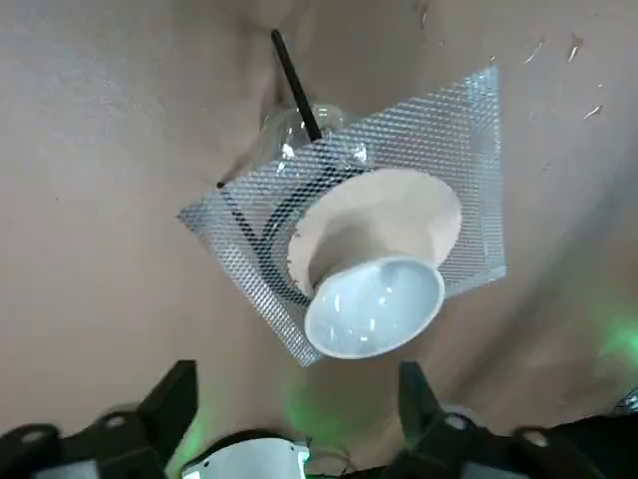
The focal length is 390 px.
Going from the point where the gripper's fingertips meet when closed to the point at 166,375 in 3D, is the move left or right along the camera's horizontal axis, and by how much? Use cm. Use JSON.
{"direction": "left", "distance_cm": 4.2}

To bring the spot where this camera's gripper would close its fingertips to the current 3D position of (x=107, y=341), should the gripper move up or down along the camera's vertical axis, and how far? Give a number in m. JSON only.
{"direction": "down", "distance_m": 0.039}

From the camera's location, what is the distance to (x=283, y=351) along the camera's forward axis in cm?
43.9

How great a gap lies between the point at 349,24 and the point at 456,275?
0.164m

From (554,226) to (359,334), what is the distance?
33.8cm

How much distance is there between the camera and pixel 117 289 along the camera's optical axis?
0.321 metres

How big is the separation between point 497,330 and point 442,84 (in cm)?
38.6

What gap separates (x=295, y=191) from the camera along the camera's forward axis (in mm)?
154

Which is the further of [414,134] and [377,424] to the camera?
[377,424]

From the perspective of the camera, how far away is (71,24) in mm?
201

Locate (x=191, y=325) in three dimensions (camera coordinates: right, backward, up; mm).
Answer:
(-124, -373, -78)

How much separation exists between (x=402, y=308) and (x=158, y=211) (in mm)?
197

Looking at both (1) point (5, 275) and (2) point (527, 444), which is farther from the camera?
(1) point (5, 275)

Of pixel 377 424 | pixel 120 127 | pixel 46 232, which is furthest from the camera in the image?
pixel 377 424

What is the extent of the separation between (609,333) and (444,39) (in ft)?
2.078

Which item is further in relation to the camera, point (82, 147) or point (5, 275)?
point (5, 275)

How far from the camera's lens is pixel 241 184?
145 millimetres

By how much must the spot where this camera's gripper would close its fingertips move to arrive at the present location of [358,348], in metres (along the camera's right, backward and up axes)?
(0.027, -0.033, 0.000)

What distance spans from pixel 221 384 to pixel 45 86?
0.346 metres

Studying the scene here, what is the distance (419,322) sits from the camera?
0.186 m

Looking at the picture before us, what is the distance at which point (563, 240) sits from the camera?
439mm

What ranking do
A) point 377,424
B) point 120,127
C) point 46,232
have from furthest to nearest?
1. point 377,424
2. point 46,232
3. point 120,127

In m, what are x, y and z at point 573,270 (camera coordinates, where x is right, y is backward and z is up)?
(0.321, -0.486, -0.033)

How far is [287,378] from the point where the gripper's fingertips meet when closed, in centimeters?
34.2

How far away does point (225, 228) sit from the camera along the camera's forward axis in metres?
0.157

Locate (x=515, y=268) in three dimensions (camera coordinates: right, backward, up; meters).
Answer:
(0.228, -0.450, -0.028)

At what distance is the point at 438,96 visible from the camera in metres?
0.138
